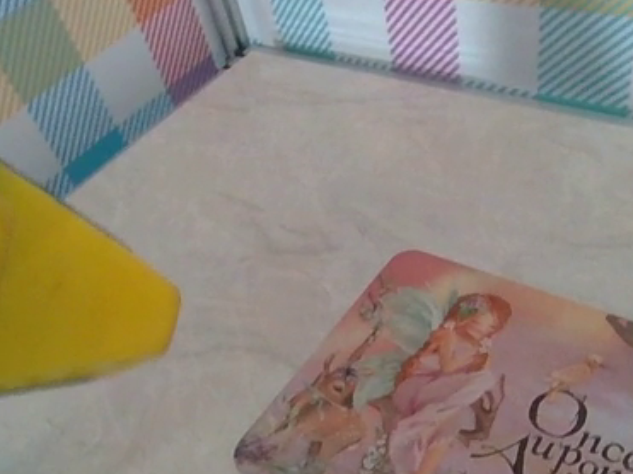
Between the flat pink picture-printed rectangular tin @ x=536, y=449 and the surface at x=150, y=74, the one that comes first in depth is the flat pink picture-printed rectangular tin @ x=536, y=449.
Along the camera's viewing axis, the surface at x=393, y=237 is 56.4 cm out.
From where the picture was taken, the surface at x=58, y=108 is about 77.3 cm away.
